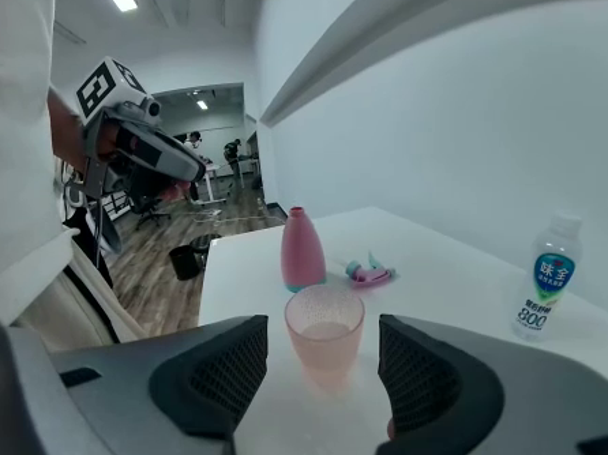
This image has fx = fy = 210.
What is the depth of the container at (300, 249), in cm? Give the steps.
True size ~ 7.2 cm
Endpoints: (281, 249), (322, 249)
Size in the image = 322 - 281 = 41 px
Depth = focal length * true size / size in the image = 210 * 7.2 / 41 = 36.9 cm
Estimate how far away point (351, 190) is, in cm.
107.7
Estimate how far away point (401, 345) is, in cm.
7.5
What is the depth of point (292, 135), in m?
2.009
